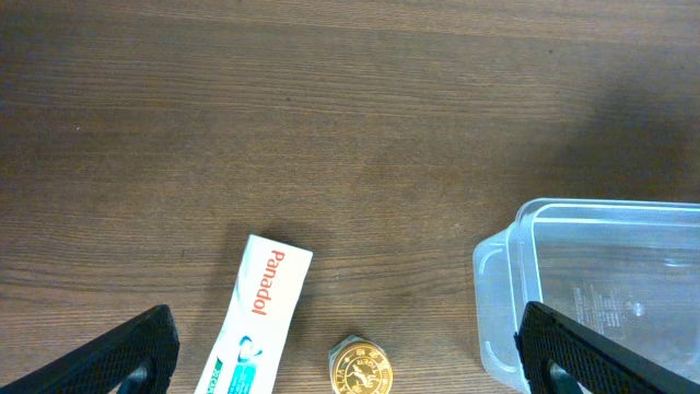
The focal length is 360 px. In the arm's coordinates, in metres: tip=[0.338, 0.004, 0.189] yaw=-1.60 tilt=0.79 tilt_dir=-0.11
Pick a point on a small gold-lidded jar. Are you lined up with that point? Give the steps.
Small gold-lidded jar: pixel (358, 360)
Where the gripper would land if lowered straight down: (326, 320)
Offset right in the picture ≈ 0.020 m
Offset up in the picture ≈ -0.024 m
Picture right, in the arm's axes = (cos(yaw), sin(yaw)) = (cos(-1.60), sin(-1.60)) = (-0.029, -1.000)
Picture up, in the arm's axes = (-sin(yaw), cos(yaw)) = (1.000, -0.029)
Move = offset right * picture right + offset up * picture up = 0.020 * (-0.029, -1.000) + (-0.024) * (1.000, -0.029) = (-0.025, -0.019) m
Target = tip + move = (0.338, 0.004) + (-0.025, -0.019) = (0.313, -0.015) m
Length of the move = sqrt((-0.025)^2 + (-0.019)^2) = 0.031 m
Lined up (within 0.02 m)? 0.031 >= 0.02, so no
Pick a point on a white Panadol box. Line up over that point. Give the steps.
White Panadol box: pixel (238, 372)
Where the gripper would land if lowered straight down: (326, 320)
Offset right in the picture ≈ -0.059 m
Offset up in the picture ≈ -0.034 m
Picture right, in the arm's axes = (cos(yaw), sin(yaw)) = (cos(-1.60), sin(-1.60)) = (-0.029, -1.000)
Picture up, in the arm's axes = (-sin(yaw), cos(yaw)) = (1.000, -0.029)
Move = offset right * picture right + offset up * picture up = -0.059 * (-0.029, -1.000) + (-0.034) * (1.000, -0.029) = (-0.032, 0.060) m
Target = tip + move = (0.338, 0.004) + (-0.032, 0.060) = (0.306, 0.064) m
Length of the move = sqrt((-0.032)^2 + 0.060^2) = 0.068 m
Lined up to begin with (within 0.02 m)? 0.068 >= 0.02, so no
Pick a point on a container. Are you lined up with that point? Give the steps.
Container: pixel (596, 257)
Where the gripper would land if lowered straight down: (326, 320)
Offset right in the picture ≈ 0.244 m
Offset up in the picture ≈ 0.057 m
Picture right, in the arm's axes = (cos(yaw), sin(yaw)) = (cos(-1.60), sin(-1.60)) = (-0.029, -1.000)
Picture up, in the arm's axes = (-sin(yaw), cos(yaw)) = (1.000, -0.029)
Move = offset right * picture right + offset up * picture up = 0.244 * (-0.029, -1.000) + 0.057 * (1.000, -0.029) = (0.050, -0.246) m
Target = tip + move = (0.338, 0.004) + (0.050, -0.246) = (0.388, -0.242) m
Length of the move = sqrt(0.050^2 + (-0.246)^2) = 0.251 m
Lined up (within 0.02 m)? 0.251 >= 0.02, so no
